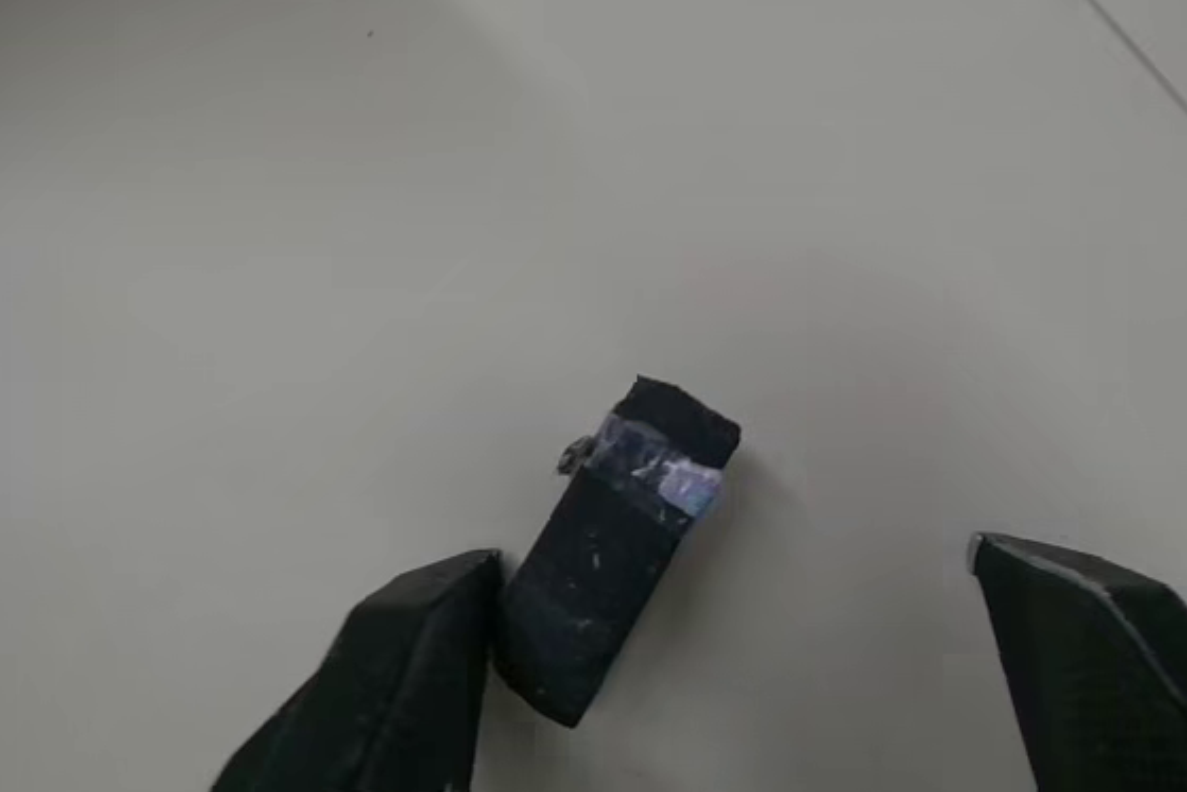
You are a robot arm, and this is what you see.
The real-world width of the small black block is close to 1.4cm.
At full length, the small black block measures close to 3.8cm.
